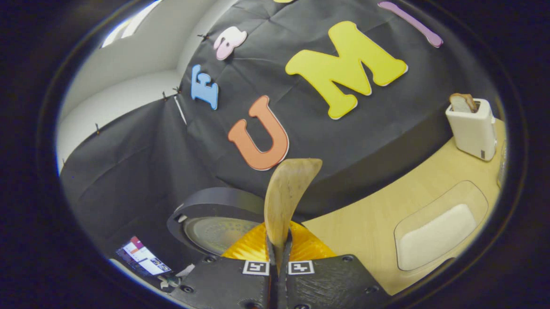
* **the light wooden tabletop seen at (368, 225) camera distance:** 381 millimeters.
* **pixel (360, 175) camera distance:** 543 millimeters.
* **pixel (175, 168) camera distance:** 834 millimeters.
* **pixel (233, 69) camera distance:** 642 millimeters.
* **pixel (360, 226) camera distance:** 402 millimeters.
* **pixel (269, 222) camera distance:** 95 millimeters.
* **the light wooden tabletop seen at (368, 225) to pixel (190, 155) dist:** 1042 millimeters.
